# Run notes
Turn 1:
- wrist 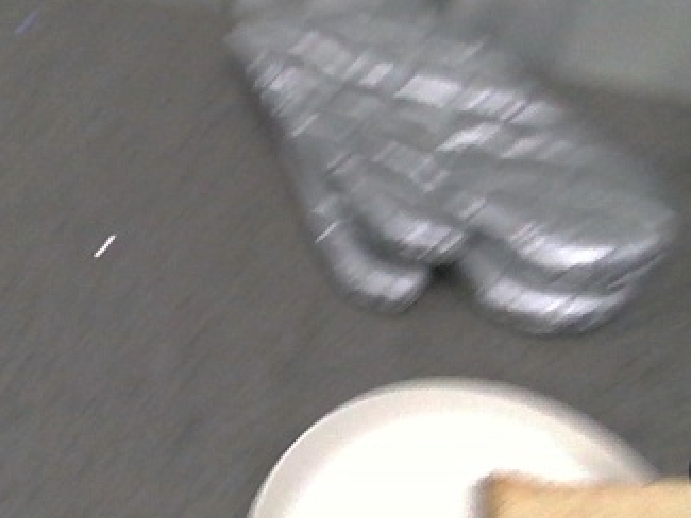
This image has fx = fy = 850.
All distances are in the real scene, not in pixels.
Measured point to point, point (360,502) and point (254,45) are 30.7 centimeters apart.
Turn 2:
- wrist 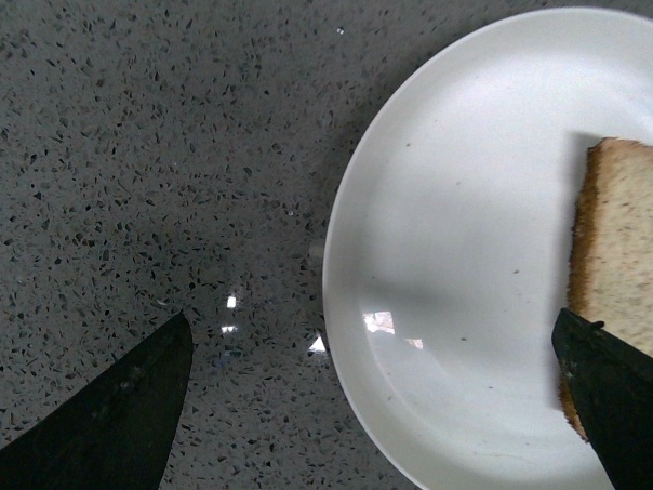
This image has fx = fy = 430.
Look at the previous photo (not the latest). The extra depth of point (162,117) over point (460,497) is 16.2 centimeters.
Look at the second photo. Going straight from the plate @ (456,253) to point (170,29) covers 12.8 centimeters.
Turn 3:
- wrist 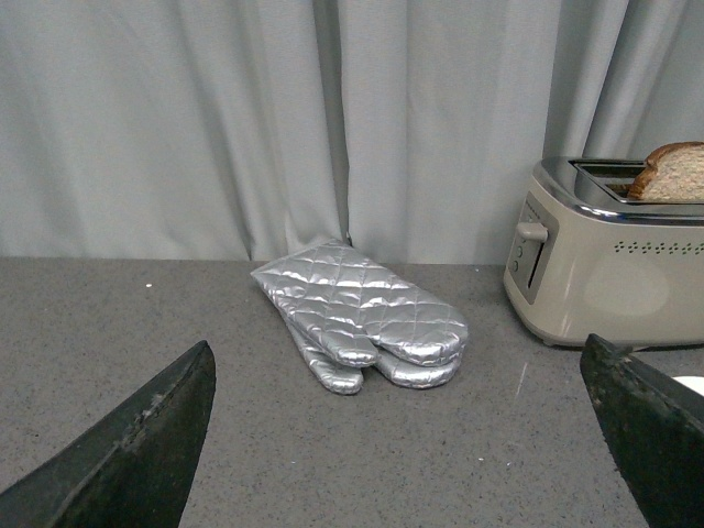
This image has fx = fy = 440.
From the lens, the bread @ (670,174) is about 45.4 centimeters away.
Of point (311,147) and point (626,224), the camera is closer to point (626,224).
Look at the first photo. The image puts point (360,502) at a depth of 36.3 centimeters.
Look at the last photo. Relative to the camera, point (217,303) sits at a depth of 58.9 centimeters.
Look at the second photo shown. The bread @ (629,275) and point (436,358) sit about 7.6 centimeters from each other.
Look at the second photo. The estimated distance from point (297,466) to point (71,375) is 8.6 centimeters.
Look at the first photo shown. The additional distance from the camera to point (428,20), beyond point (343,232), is 12.5 centimeters.
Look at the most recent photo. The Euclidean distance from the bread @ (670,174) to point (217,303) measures 55.0 centimeters.
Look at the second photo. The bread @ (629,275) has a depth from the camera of 15.4 centimeters.
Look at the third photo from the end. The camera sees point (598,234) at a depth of 44.0 centimeters.
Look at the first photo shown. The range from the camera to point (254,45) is 54.3 centimeters.
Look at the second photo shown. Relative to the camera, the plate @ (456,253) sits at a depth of 16.0 centimeters.
